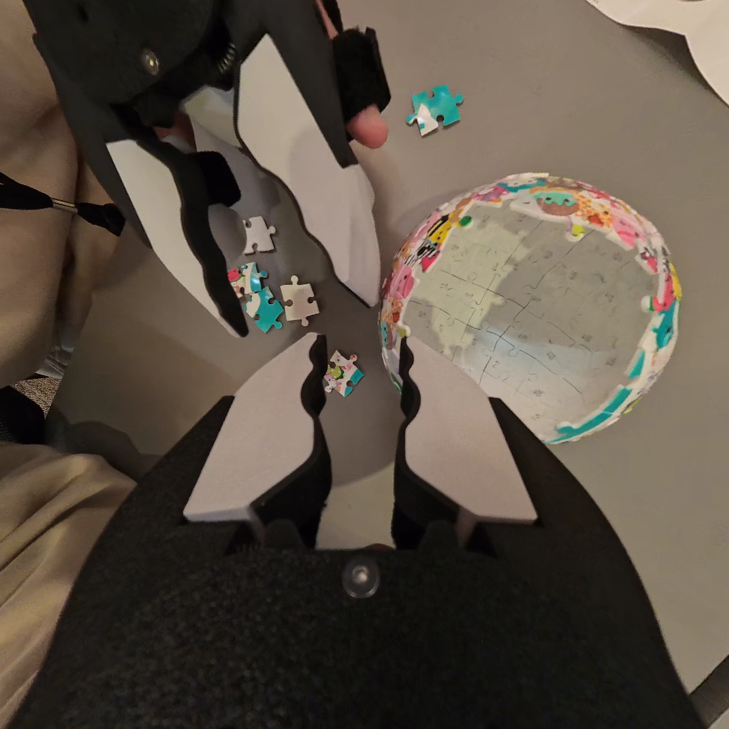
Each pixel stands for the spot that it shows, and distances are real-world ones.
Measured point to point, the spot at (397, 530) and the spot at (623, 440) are seven inches apart.
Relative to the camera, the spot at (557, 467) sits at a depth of three inches.
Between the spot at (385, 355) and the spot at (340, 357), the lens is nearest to the spot at (385, 355).
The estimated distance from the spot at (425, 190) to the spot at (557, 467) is nine inches.
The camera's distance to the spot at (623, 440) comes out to nine inches.
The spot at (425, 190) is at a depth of nine inches.
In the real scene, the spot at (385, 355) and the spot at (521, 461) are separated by four inches, point to point.
